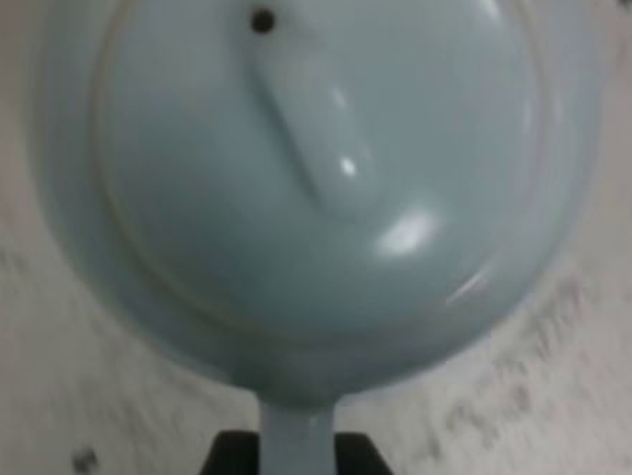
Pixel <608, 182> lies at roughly 0.286 m from the camera.
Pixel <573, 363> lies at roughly 0.294 m from the camera.
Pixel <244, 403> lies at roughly 0.286 m from the camera.
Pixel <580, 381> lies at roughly 0.295 m from the camera.
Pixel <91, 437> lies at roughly 0.282 m from the camera.
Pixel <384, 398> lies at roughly 0.290 m from the camera.
